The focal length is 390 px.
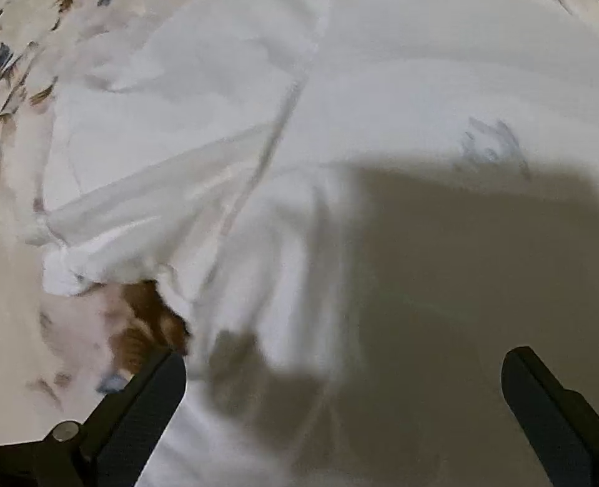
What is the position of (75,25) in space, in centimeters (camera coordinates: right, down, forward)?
(-17.4, -15.9, 21.6)

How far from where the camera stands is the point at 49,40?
0.225 metres

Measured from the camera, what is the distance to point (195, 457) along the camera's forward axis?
122 millimetres

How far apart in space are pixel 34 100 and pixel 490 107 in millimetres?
284

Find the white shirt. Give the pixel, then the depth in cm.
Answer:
(402,76), 15.5 cm

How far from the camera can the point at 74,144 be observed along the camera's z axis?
0.606ft

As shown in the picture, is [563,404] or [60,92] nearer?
[563,404]

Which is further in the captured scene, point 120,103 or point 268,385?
point 120,103

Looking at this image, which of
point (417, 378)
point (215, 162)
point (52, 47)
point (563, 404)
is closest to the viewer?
point (563, 404)

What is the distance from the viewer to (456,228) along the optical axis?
0.435 feet

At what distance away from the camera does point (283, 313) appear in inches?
5.20

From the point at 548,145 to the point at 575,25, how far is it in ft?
0.266

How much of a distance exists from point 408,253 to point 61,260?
17.2 centimetres

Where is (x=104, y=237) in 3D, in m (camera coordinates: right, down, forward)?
(-0.097, -0.002, 0.172)

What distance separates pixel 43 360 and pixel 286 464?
14.2 cm

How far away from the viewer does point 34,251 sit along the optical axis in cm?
17.8

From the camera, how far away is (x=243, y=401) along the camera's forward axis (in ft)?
0.420

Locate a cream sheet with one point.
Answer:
(27, 20)

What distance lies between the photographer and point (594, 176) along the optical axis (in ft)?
0.399
